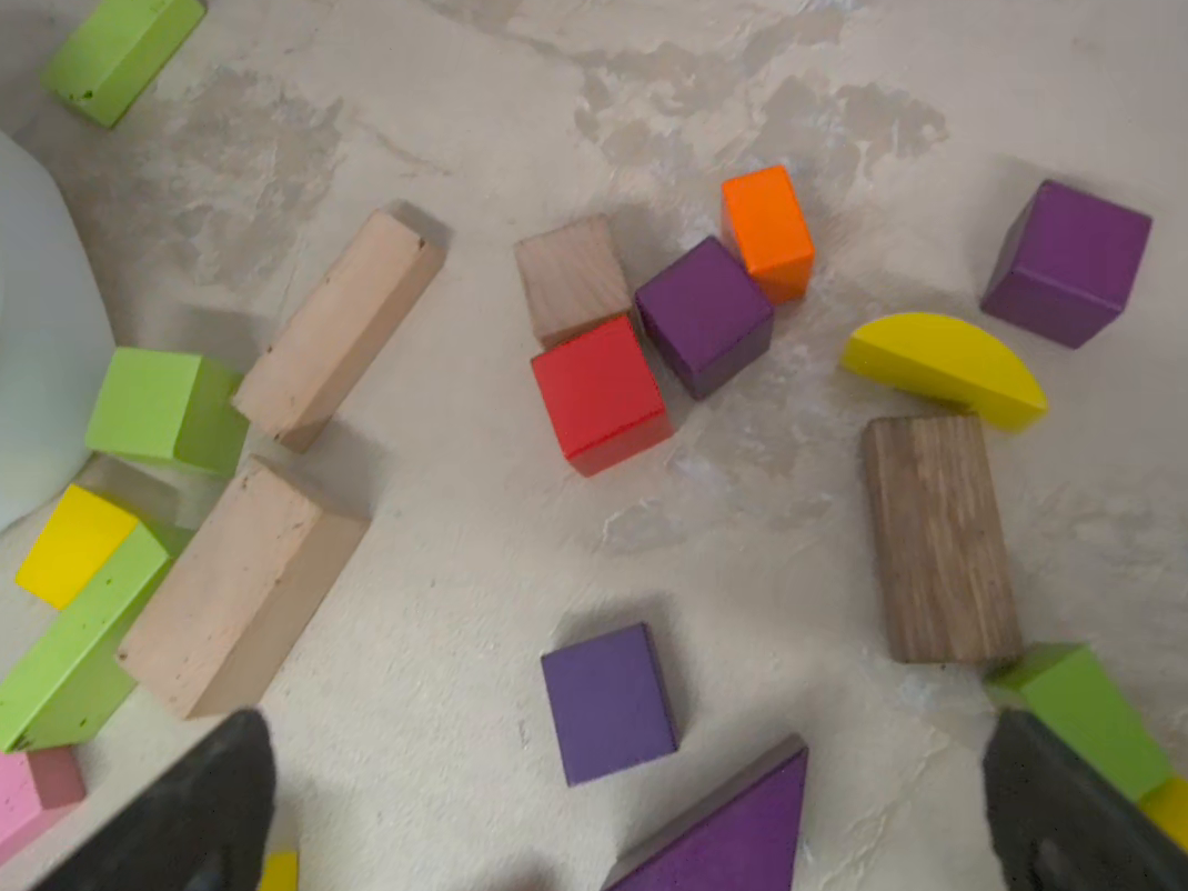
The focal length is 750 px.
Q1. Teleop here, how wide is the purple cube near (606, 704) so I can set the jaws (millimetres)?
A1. About 30 millimetres across.

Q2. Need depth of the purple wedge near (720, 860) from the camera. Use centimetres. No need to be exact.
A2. Estimated at 17 centimetres.

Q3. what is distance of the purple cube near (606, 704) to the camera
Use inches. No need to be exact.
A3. It's about 8 inches away.

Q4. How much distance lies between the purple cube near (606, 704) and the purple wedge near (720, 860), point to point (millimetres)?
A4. approx 43 millimetres

